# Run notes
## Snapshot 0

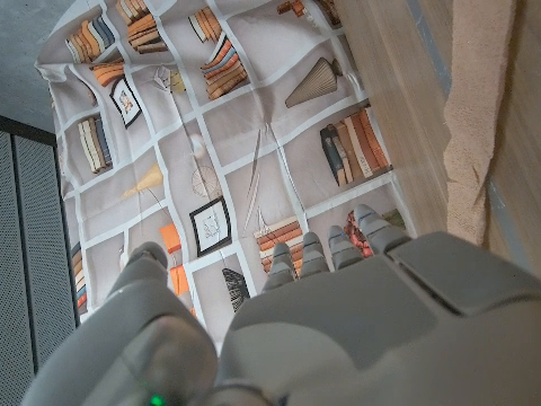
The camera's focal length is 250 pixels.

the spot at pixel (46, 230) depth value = 124 cm
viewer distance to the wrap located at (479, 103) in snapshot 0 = 21 cm
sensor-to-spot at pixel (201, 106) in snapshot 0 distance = 62 cm
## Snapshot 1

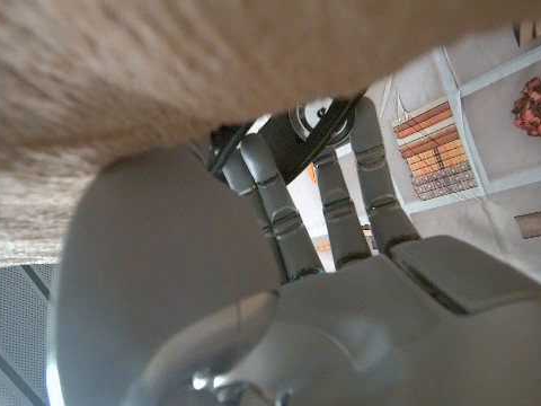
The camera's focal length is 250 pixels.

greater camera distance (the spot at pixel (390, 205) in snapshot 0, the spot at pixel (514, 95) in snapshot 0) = The spot at pixel (390, 205) in snapshot 0
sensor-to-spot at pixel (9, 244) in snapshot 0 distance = 110 cm
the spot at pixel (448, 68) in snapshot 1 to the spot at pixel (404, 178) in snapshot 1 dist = 21 cm
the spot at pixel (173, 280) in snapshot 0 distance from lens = 60 cm
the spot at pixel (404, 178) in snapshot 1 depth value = 58 cm
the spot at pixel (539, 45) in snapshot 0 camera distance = 15 cm
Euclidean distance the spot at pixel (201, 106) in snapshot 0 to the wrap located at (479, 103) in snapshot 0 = 55 cm
